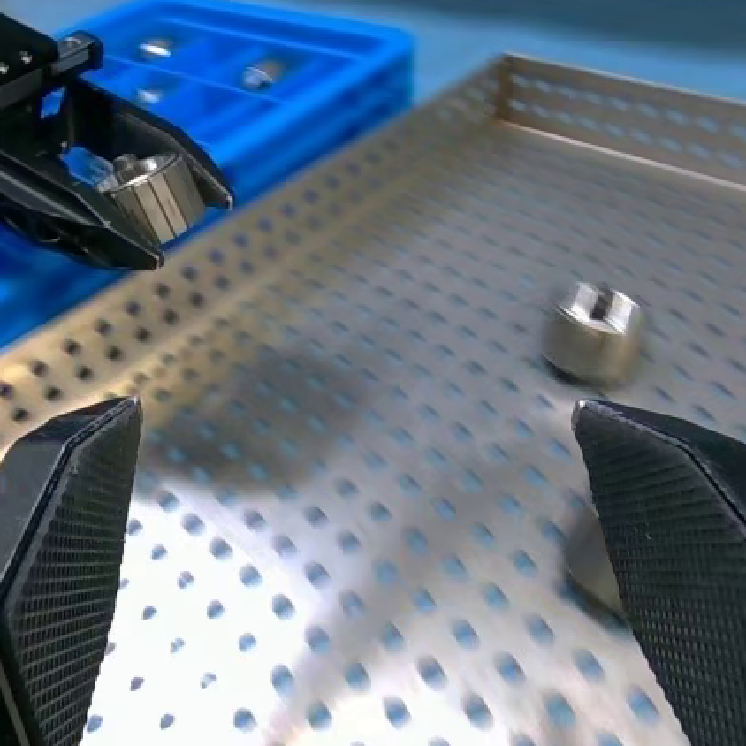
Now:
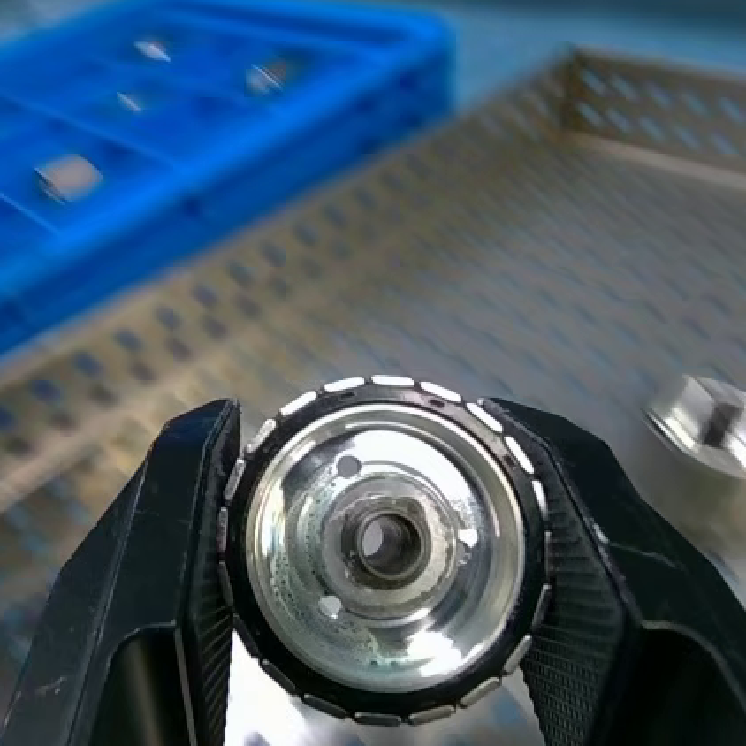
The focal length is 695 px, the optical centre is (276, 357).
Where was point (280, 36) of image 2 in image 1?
[269, 39]
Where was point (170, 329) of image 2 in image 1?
[217, 262]
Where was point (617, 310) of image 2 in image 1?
[538, 248]
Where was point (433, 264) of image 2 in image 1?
[403, 219]
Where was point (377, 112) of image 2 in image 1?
[359, 103]
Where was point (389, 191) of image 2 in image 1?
[370, 163]
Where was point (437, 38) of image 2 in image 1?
[402, 46]
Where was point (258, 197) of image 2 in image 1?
[275, 165]
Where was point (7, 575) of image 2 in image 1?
hidden
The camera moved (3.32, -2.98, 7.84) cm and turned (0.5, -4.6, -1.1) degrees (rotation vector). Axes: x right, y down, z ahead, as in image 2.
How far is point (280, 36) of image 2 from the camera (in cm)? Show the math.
Same point in image 1: (269, 39)
Lens distortion: small
Without the rotation = (269, 39) rotated by (-0.5, 4.6, 1.1) degrees = (331, 46)
Shift in x = 331 - 280 = 51 px
Pixels from centre = 331 - 276 = 55 px
Depth = (focal length * move right - pixels from centre * move ahead) / shift = (695 * 3.32 - 55 * 7.84) / 51 = (2307.4 - 431.2) / 51 = 1876.2 / 51 = 36.8 cm
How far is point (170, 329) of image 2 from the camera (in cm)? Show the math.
Same point in image 1: (217, 262)
Lens distortion: small
Without the rotation = (217, 262) rotated by (-0.5, 4.6, 1.1) degrees = (275, 268)
Shift in x = 275 - 170 = 105 px
Pixels from centre = 275 - 276 = -1 px
Depth = (focal length * move right - pixels from centre * move ahead) / shift = (695 * 3.32 - (-1) * 7.84) / 105 = (2307.4 - (-7.84)) / 105 = 2315.24 / 105 = 22.0 cm
